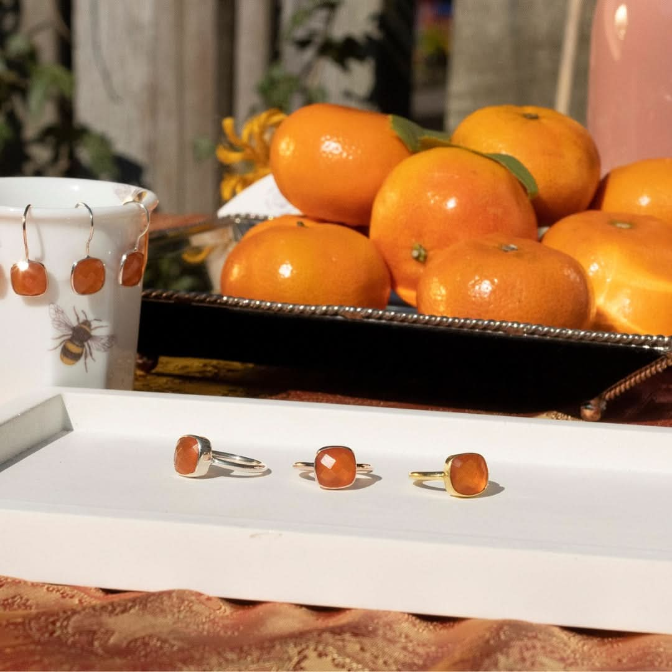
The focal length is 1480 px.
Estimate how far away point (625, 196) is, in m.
0.580
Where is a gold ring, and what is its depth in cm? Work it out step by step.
Position in the image: (460, 475)
Endpoints: (409, 476), (487, 473)
Size in the image = √((487 - 409)² + (476 - 473)²) = 78 px
Actual size ≈ 2.1 cm
Distance = focal length · actual size / size in the image = 1480 · 2.1 / 78 = 39.8 cm
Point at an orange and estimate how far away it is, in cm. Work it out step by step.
Position in the image: (506, 283)
Endpoints: (422, 276), (590, 291)
Size in the image = √((590 - 422)² + (291 - 276)²) = 169 px
Actual size ≈ 5.5 cm
Distance = focal length · actual size / size in the image = 1480 · 5.5 / 169 = 48.2 cm
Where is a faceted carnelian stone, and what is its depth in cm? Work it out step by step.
Position in the image: (335, 467)
Endpoints: (331, 445), (338, 487)
Size in the image = √((338 - 331)² + (487 - 445)²) = 43 px
Actual size ≈ 1.1 cm
Distance = focal length · actual size / size in the image = 1480 · 1.1 / 43 = 37.9 cm
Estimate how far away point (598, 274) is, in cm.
51.5
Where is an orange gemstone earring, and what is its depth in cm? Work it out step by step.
Position in the image: (87, 267)
Endpoints: (86, 294), (88, 206)
Size in the image = √((88 - 86)² + (294 - 206)²) = 88 px
Actual size ≈ 2.7 cm
Distance = focal length · actual size / size in the image = 1480 · 2.7 / 88 = 45.4 cm
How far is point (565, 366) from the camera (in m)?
0.471
